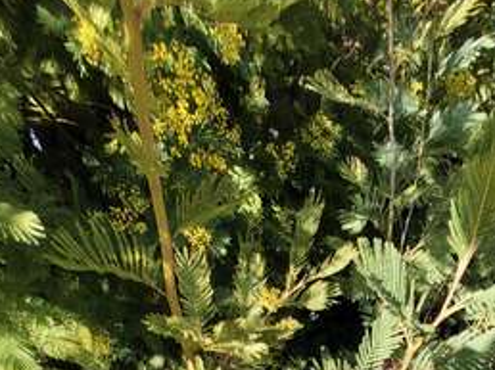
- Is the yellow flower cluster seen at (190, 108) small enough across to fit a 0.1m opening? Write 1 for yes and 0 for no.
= 1
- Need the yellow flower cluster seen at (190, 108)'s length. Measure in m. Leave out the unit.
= 0.161
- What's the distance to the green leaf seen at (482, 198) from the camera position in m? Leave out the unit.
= 0.753
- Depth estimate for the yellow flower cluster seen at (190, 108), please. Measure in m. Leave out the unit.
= 1.069
